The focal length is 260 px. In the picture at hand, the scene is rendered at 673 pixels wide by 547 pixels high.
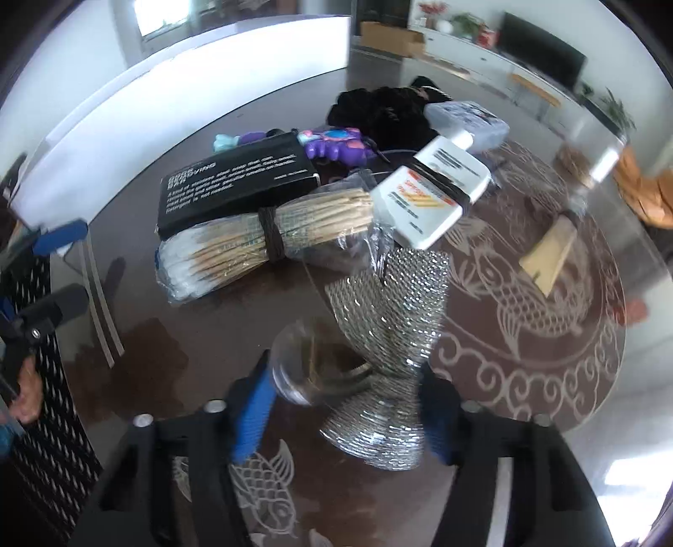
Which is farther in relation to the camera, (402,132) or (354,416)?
(402,132)

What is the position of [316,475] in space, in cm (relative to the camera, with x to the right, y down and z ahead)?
(-1.1, 9.1, 10.2)

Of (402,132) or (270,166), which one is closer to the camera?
(270,166)

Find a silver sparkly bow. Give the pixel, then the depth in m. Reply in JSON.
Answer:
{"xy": [387, 319], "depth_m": 0.097}

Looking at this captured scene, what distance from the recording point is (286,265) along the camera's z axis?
0.489ft

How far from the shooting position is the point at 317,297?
0.141 metres

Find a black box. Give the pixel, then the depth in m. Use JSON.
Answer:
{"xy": [236, 185], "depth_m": 0.132}

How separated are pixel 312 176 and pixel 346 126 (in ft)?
0.290

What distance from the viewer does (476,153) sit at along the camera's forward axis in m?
0.209

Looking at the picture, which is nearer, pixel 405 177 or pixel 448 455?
pixel 448 455

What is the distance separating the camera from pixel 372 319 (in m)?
0.098

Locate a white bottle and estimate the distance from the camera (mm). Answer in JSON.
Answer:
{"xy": [433, 194], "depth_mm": 146}

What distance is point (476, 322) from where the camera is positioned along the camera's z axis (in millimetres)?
137

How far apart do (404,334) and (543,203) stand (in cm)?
22.7

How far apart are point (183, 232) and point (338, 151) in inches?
4.60

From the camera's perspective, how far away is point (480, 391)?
4.74 inches

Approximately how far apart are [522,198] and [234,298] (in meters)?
0.252

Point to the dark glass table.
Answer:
(202, 353)

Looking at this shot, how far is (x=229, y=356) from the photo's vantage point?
125 millimetres

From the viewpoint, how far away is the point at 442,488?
98 millimetres

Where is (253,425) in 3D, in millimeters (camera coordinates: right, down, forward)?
(-30, 47, 77)
